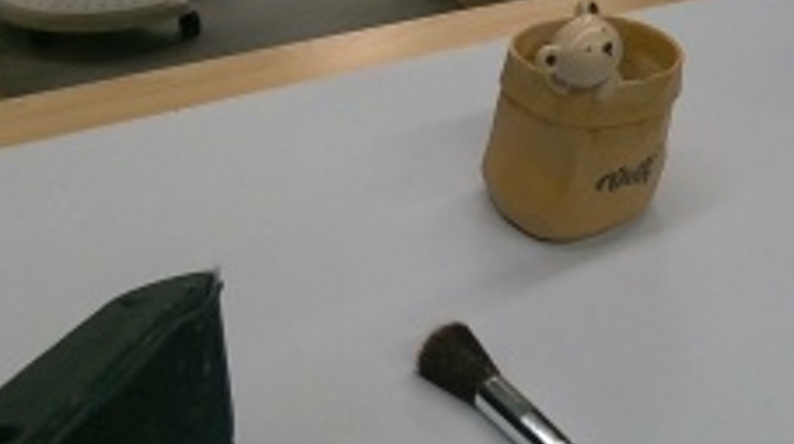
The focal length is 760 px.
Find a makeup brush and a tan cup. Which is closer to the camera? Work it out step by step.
Makeup brush: pixel (452, 361), depth ≈ 27.2 cm
Tan cup: pixel (571, 162), depth ≈ 31.8 cm
Compare the depths: 27.2 < 31.8
Closer: makeup brush
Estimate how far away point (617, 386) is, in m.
0.28
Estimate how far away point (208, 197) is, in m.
0.36
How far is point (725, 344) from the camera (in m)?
0.30
